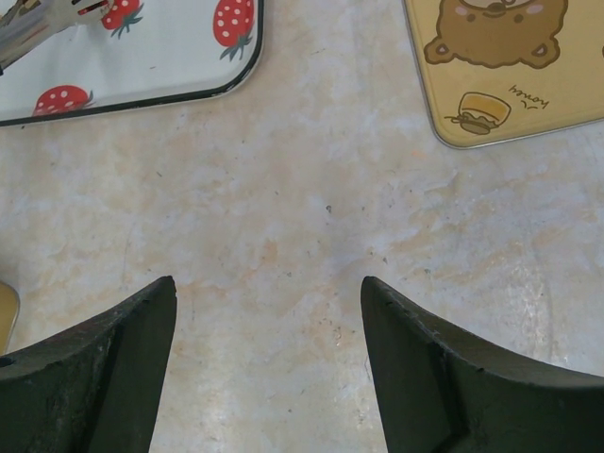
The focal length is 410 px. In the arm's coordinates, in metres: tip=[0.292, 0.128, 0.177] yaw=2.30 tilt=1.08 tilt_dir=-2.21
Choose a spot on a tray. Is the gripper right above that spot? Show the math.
Tray: at (536, 66)
Where the gripper would land: (348, 293)
Offset right in the image ≈ 0.131 m
Offset up in the image ≈ 0.145 m
Image right, in the arm's axes = (cos(yaw), sin(yaw)) = (cos(2.30), sin(2.30)) = (-0.666, 0.746)
Image up, in the arm's axes = (-sin(yaw), cos(yaw)) = (-0.746, -0.666)
Move = offset right × image right + offset up × image up = 0.131 × (-0.666, 0.746) + 0.145 × (-0.746, -0.666) = (-0.195, 0.001) m
New position = tip + move = (0.292, 0.128) + (-0.195, 0.001) = (0.097, 0.129) m
Length of the move = √((-0.195)² + 0.001²) = 0.195 m
Lined up (within 0.02 m)? 0.195 ≥ 0.02, so no
